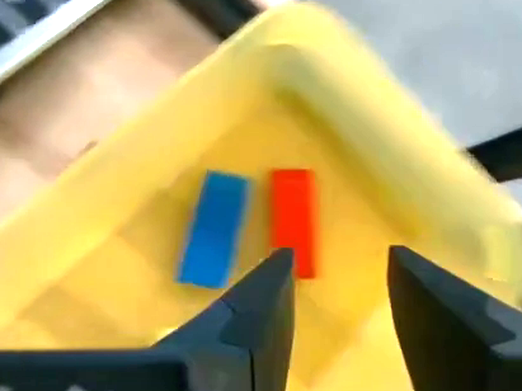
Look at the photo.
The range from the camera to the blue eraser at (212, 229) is 17.3 cm.
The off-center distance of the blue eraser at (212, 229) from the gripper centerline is 5.1 cm left.
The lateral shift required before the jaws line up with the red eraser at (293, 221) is 1.7 cm left.
